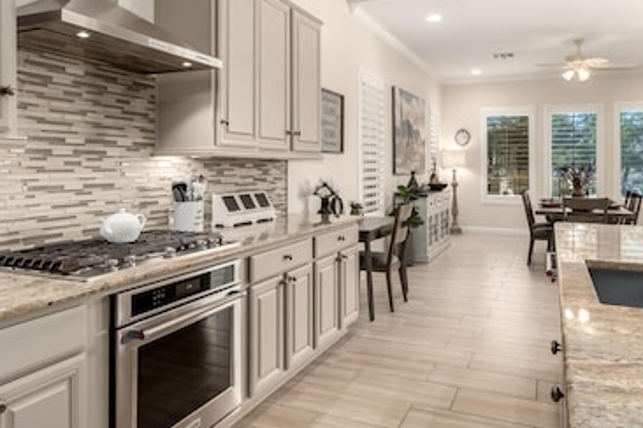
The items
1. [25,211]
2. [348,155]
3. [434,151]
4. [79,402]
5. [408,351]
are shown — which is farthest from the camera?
[434,151]

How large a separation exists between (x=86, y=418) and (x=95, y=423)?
0.05 m

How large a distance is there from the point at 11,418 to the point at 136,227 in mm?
887

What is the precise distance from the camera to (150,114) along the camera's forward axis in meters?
2.72

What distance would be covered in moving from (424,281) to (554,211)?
2.15 m

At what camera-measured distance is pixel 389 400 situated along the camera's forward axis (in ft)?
9.73

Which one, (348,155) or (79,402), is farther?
(348,155)

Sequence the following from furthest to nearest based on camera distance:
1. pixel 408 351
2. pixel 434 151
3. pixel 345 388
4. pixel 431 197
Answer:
pixel 434 151, pixel 431 197, pixel 408 351, pixel 345 388

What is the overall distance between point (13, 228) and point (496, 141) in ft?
28.7

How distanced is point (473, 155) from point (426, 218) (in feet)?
11.5

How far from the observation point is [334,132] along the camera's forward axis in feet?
16.1

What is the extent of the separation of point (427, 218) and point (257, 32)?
14.2ft

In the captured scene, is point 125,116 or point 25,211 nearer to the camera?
point 25,211

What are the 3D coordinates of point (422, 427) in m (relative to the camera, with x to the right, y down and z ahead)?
(0.48, 1.00, 2.69)

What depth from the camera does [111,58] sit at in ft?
7.58

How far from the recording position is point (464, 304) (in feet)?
16.1

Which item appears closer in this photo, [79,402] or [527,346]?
[79,402]

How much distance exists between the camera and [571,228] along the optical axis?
265cm

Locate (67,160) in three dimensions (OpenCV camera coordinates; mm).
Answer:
(-1060, -228, 2259)

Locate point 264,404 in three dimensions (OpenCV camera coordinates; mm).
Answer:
(-295, 968, 2896)

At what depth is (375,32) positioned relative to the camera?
605cm

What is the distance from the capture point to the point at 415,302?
4.96 meters

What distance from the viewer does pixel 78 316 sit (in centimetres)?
165
